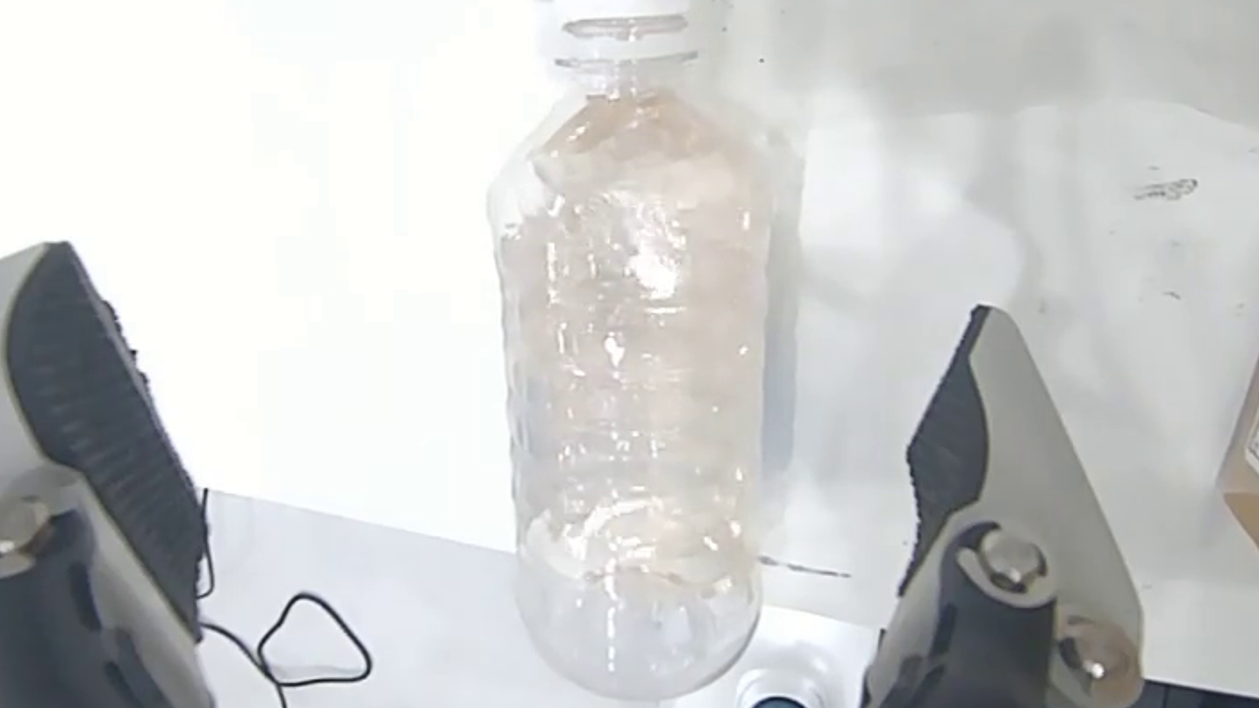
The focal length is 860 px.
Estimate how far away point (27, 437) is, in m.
0.09
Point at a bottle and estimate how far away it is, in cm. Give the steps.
Pixel: (632, 215)
Edge pixels: (505, 338), (763, 320)
Size in the image = √((763 - 505)² + (338 - 320)²) = 259 px
Actual size ≈ 6.2 cm
Depth = focal length · actual size / size in the image = 860 · 6.2 / 259 = 20.6 cm
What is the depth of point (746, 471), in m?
0.22
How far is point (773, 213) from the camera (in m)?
0.23
